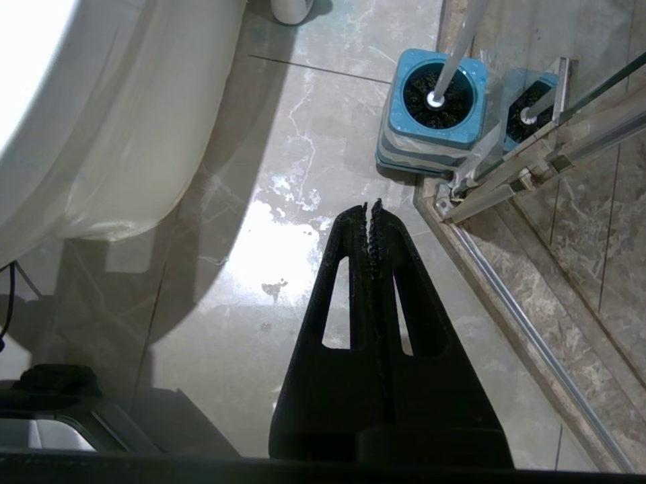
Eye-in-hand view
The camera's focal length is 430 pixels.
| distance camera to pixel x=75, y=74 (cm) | 24.9 |
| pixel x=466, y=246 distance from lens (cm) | 56.1 |
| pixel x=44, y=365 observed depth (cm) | 52.7 |
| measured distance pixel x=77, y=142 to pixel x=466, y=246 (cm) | 45.1 |
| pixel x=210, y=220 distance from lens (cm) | 59.5 |
